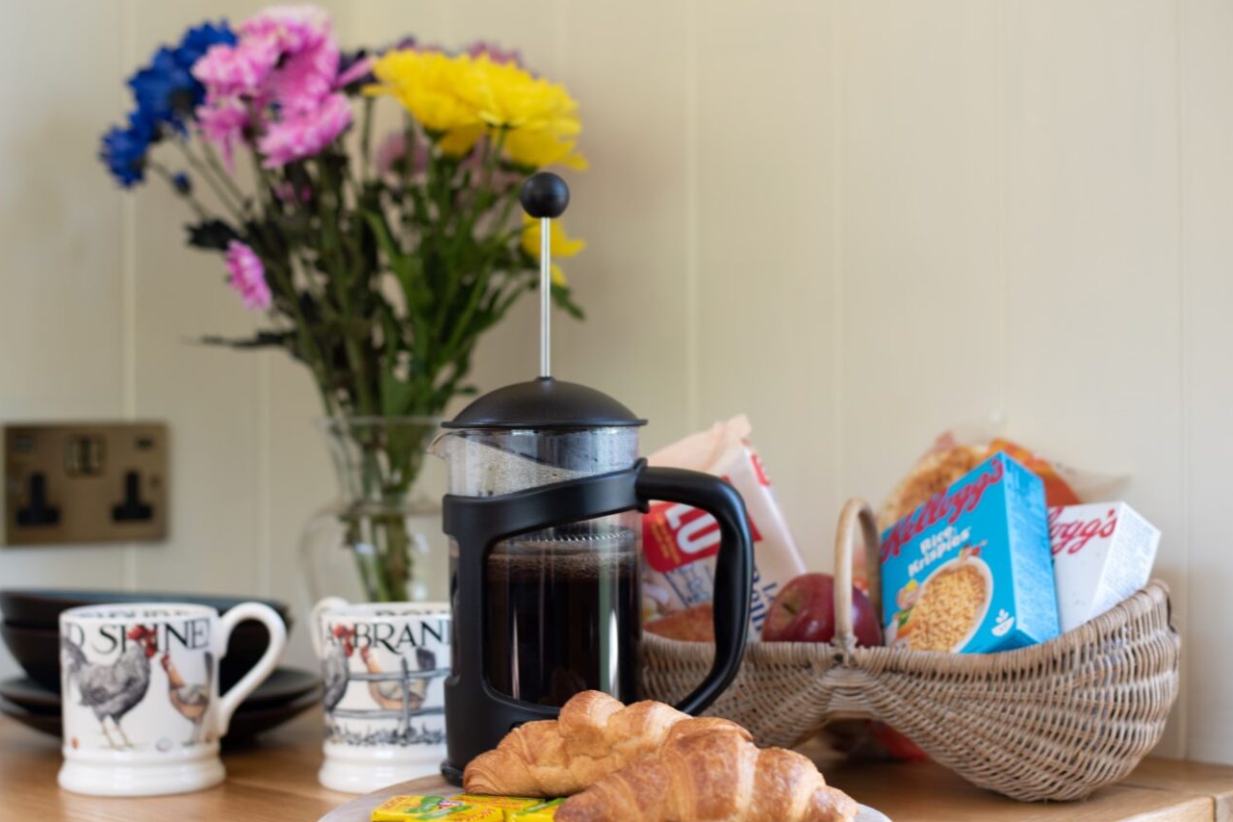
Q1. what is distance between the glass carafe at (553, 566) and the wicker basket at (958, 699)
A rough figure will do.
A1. 22 cm.

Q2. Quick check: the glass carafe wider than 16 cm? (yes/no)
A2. No.

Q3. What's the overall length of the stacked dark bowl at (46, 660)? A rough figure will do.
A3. 19 cm.

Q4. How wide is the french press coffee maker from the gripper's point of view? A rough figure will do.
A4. 15 cm.

